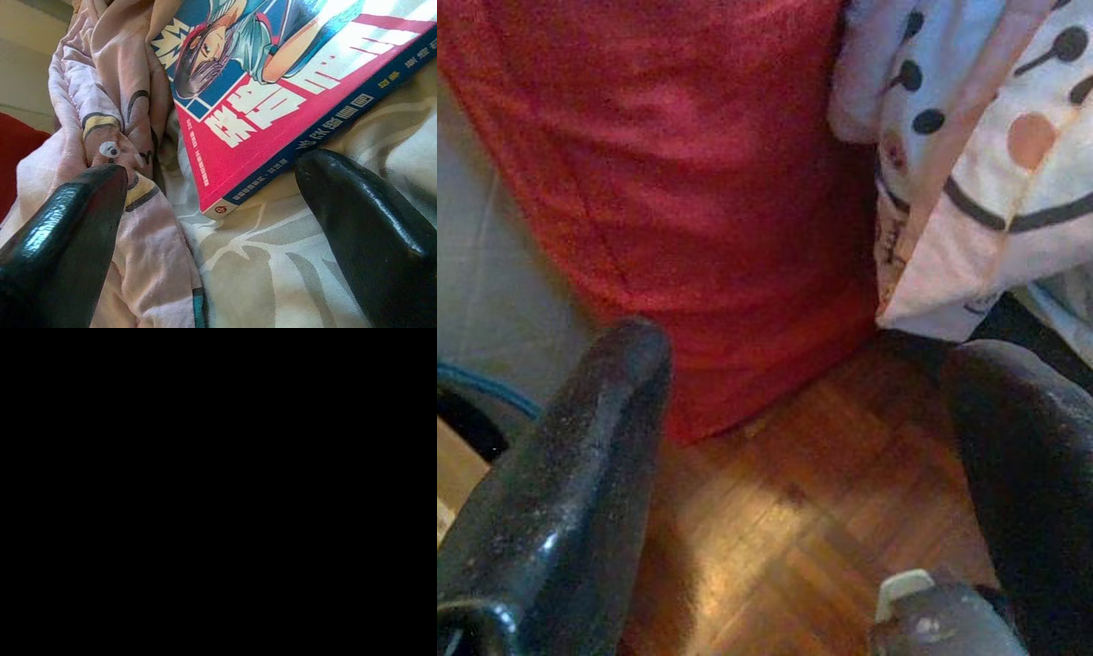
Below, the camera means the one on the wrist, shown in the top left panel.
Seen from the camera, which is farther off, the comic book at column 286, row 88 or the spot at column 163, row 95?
spot at column 163, row 95
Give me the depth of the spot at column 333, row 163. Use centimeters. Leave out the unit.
8.5
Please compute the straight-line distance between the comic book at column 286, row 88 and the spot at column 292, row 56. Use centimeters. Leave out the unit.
1.7
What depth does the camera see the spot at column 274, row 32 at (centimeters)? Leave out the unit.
14.8
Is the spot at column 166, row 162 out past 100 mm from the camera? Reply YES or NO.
YES.
